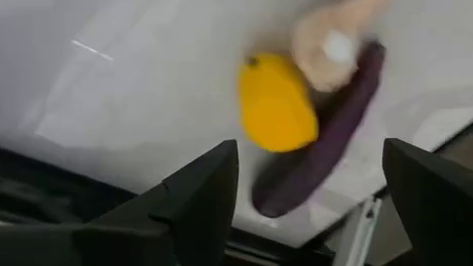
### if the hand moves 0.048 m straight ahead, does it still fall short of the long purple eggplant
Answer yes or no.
Yes

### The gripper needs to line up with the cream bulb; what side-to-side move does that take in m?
0.019 m to the right

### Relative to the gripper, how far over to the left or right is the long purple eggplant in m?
0.019 m to the right

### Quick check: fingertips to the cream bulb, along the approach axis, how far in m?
Around 0.074 m

